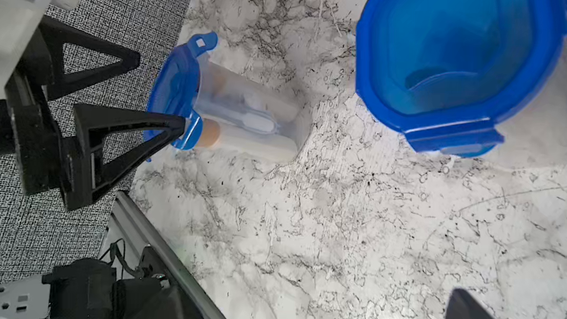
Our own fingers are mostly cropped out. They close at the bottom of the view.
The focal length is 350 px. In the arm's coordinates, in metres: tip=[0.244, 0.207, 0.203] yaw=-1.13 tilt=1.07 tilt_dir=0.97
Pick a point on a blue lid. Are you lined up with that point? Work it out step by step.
Blue lid: at (472, 11)
Spot straight below the gripper: (520, 290)
Gap right in the picture ≈ 0.040 m (as if seen from straight overhead; perspective puts the point's pixel left of the landing spot)
Gap up in the picture ≈ 0.098 m
Picture right, in the arm's axes = (cos(yaw), sin(yaw)) = (cos(-1.13), sin(-1.13)) = (0.427, -0.904)
Picture up, in the arm's axes = (-sin(yaw), cos(yaw)) = (0.904, 0.427)
Move = gap right × picture right + gap up × picture up = 0.040 × (0.427, -0.904) + 0.098 × (0.904, 0.427) = (0.106, 0.006) m
New position = tip + move = (0.244, 0.207) + (0.106, 0.006) = (0.350, 0.213) m
Length of the move = √(0.106² + 0.006²) = 0.106 m
Lined up (within 0.02 m)? 0.106 ≥ 0.02, so no
